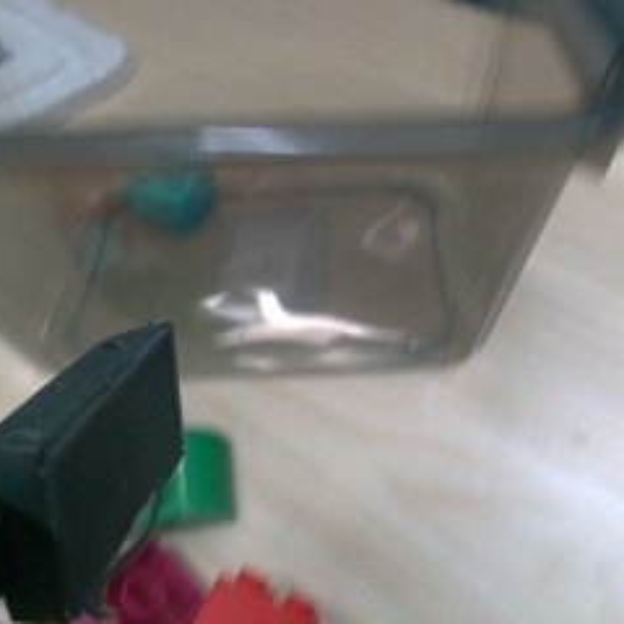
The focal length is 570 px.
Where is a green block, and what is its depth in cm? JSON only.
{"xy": [201, 477], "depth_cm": 19.4}
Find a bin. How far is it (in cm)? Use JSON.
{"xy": [269, 245], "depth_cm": 16.3}
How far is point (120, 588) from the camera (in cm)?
16.9
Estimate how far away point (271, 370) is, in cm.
23.1
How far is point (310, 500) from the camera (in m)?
0.206
